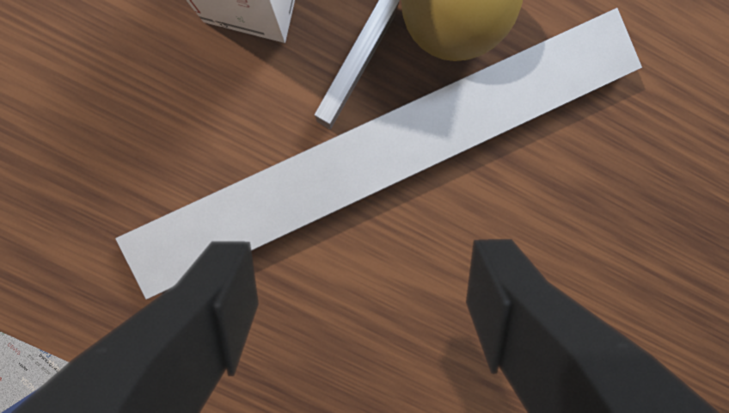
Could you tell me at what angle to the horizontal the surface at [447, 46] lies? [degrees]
75
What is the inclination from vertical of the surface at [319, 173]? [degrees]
90
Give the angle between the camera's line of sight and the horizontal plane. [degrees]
86
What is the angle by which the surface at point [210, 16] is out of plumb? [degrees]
0
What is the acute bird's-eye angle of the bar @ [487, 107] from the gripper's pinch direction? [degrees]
25
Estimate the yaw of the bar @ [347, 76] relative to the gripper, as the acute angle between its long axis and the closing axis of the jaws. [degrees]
60
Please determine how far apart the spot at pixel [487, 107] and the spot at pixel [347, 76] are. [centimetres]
7
